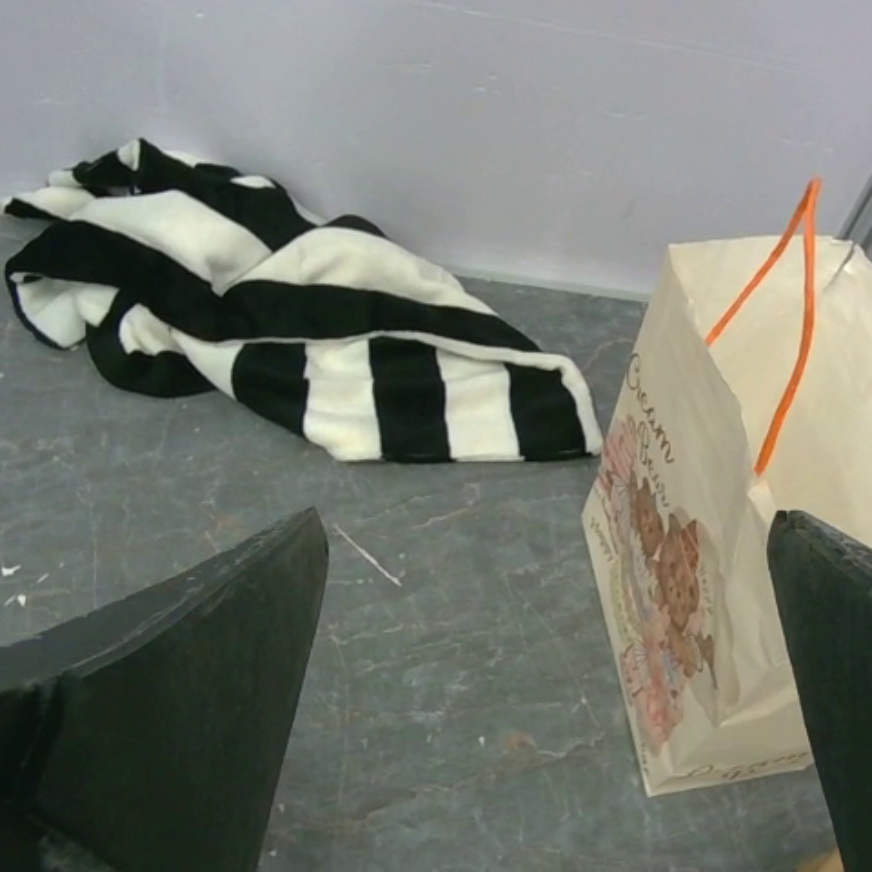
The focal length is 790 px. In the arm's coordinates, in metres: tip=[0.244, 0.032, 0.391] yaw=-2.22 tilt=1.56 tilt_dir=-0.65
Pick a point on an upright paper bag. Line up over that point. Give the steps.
Upright paper bag: at (860, 435)
Where the gripper would land: below the picture
Offset right in the picture ≈ 0.192 m
Offset up in the picture ≈ 0.181 m
Picture right, in the arm's axes = (cos(yaw), sin(yaw)) = (cos(-2.22), sin(-2.22)) = (-0.605, -0.797)
Picture up, in the arm's axes = (-sin(yaw), cos(yaw)) = (0.797, -0.605)
Move = offset right · picture right + offset up · picture up = 0.192 · (-0.605, -0.797) + 0.181 · (0.797, -0.605) = (0.028, -0.263) m
Target = tip + move = (0.244, 0.032) + (0.028, -0.263) = (0.272, -0.231) m
Distance to move = √(0.028² + (-0.263)²) = 0.264 m
Lined up before moving (within 0.02 m)? 0.264 ≥ 0.02, so no
